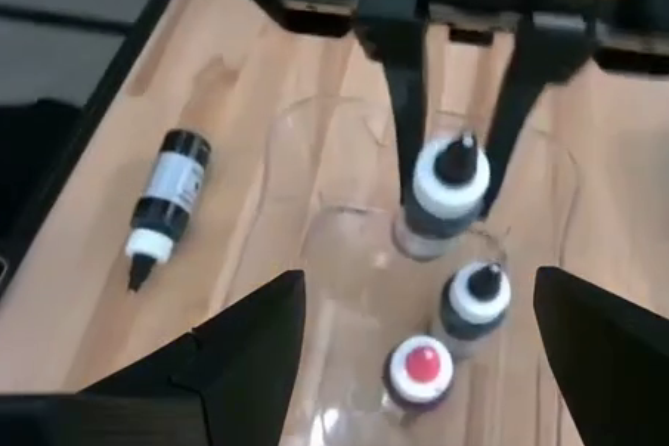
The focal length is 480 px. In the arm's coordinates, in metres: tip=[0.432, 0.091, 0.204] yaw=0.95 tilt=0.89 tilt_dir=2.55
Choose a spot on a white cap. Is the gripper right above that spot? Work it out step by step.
White cap: pixel (420, 364)
Where the gripper would land: (421, 386)
Offset right in the image ≈ 0.000 m
Offset up in the image ≈ 0.009 m
Image right, in the arm's axes = (cos(yaw), sin(yaw)) = (cos(0.95), sin(0.95)) = (0.582, 0.813)
Image up, in the arm's axes = (-sin(yaw), cos(yaw)) = (-0.813, 0.582)
Move = offset right × image right + offset up × image up = 0.000 × (0.582, 0.813) + 0.009 × (-0.813, 0.582) = (-0.007, 0.005) m
Goal = tip + move = (0.432, 0.091) + (-0.007, 0.005) = (0.425, 0.096) m
Distance to move = √((-0.007)² + 0.005²) = 0.009 m
Lined up (within 0.02 m)? 0.009 < 0.02, so yes
